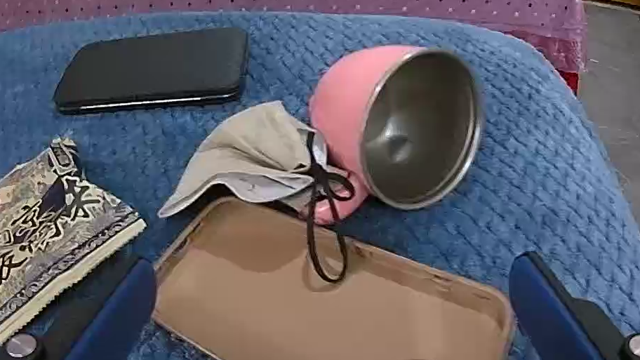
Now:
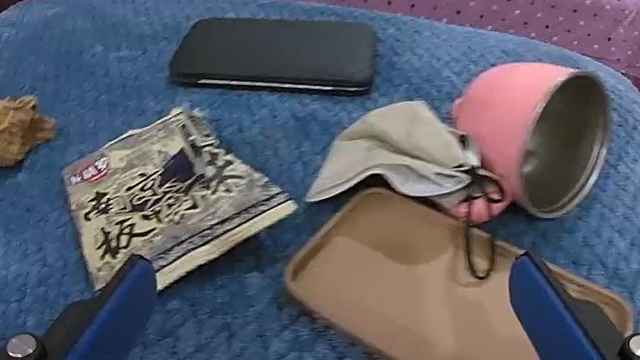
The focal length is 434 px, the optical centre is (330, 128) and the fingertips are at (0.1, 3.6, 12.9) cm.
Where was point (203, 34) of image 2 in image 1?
[83, 61]
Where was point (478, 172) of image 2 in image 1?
[325, 170]
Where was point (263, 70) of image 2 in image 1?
[137, 89]
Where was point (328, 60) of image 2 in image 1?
[198, 69]
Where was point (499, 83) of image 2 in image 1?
[345, 73]
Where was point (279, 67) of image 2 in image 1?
[153, 83]
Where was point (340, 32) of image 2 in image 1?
[210, 40]
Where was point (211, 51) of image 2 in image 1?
[90, 77]
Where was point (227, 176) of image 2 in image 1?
[85, 201]
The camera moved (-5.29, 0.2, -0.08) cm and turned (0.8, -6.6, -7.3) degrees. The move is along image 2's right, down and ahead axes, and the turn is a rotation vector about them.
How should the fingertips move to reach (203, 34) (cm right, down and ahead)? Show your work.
Match in image 1: (83, 61)
Lens distortion: too large to triangulate
Depth by eye ≈ 33.4 cm
Right of the camera ≈ -10.3 cm
Down from the camera ≈ -7.6 cm
Offset = (right, down, depth) - fingertips = (-10.3, -7.6, 33.4) - (0.1, 3.6, 12.9) = (-10.4, -11.2, 20.5) cm
Is that point where the fingertips would close? no
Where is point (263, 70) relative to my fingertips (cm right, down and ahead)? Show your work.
Match in image 1: (137, 89)
Lens distortion: too large to triangulate
Depth by eye ≈ 30.3 cm
Right of the camera = (x - centre x) * depth / focal length = (263 - 330) * 30.3 / 434 = -4.7 cm
Down from the camera = (y - centre y) * depth / focal length = (70 - 128) * 30.3 / 434 = -4.0 cm
Offset = (right, down, depth) - fingertips = (-4.7, -4.0, 30.3) - (0.1, 3.6, 12.9) = (-4.8, -7.6, 17.4) cm
Is that point where the fingertips would close? no
